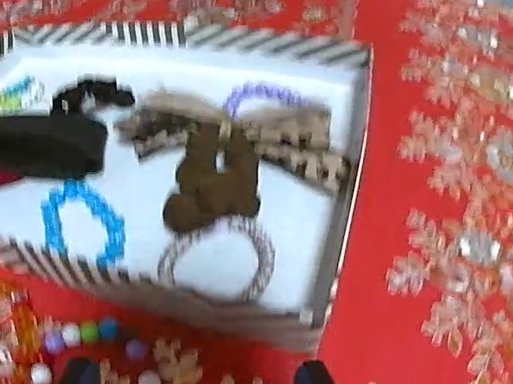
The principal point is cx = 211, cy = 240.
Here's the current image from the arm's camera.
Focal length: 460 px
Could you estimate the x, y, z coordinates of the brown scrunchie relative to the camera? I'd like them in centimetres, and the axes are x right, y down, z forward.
[0.9, -2.9, 22.7]
